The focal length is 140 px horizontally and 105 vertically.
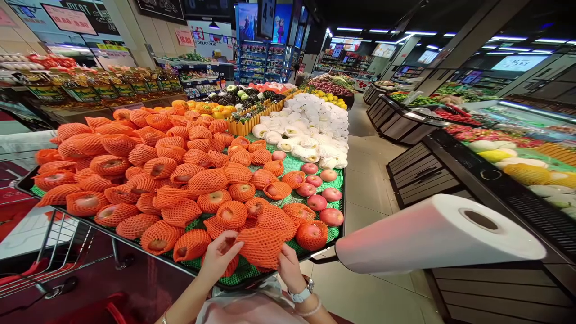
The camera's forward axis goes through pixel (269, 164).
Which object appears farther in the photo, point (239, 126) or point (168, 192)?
point (239, 126)

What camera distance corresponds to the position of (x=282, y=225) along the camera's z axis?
39.4 centimetres

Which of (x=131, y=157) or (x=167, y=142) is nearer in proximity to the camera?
(x=131, y=157)

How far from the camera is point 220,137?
75.5cm

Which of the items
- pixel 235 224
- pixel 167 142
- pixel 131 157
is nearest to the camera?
pixel 235 224

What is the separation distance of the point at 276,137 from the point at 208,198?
55.5 cm

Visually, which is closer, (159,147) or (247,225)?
(247,225)

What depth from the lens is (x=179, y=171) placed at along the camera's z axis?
46.0 cm

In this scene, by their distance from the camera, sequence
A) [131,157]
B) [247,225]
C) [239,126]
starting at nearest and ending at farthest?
[247,225] → [131,157] → [239,126]

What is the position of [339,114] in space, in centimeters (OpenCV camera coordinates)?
(74.7, -70.5, 150.9)

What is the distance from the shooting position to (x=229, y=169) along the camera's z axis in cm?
49.4

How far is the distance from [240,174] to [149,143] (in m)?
0.446

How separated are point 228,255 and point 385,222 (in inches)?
12.57

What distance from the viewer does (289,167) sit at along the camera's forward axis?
2.533 ft

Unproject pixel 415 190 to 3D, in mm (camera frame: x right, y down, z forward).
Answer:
(2049, 480, 1980)

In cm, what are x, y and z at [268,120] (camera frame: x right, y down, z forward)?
(-0.4, -34.5, 85.3)

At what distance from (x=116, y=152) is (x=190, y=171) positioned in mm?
296

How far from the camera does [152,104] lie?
1749mm

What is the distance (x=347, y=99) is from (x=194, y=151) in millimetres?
3992

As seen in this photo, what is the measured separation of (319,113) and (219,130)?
31.73 inches

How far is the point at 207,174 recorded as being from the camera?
0.443 m

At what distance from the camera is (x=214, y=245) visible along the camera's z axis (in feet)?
0.911

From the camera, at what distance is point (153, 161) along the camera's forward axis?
1.488 feet
